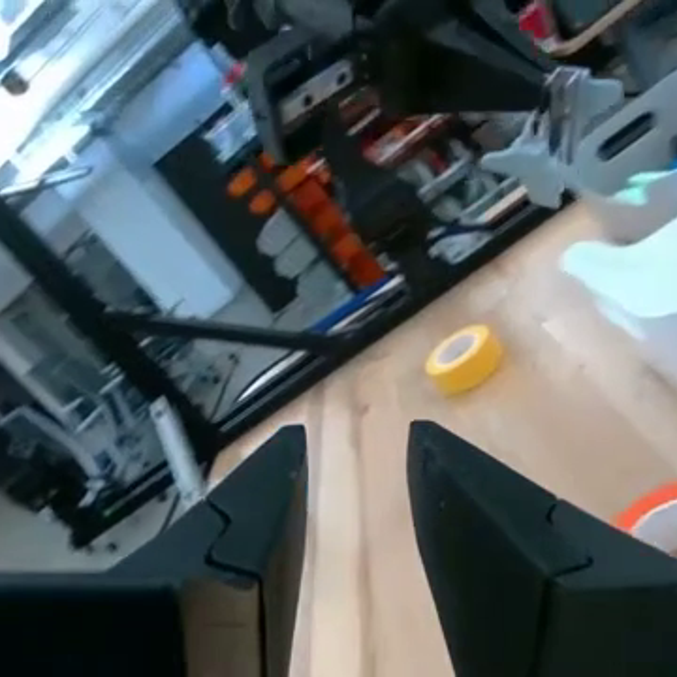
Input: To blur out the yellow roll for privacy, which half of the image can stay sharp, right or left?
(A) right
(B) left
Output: B
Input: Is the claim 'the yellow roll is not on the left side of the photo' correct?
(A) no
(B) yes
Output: B
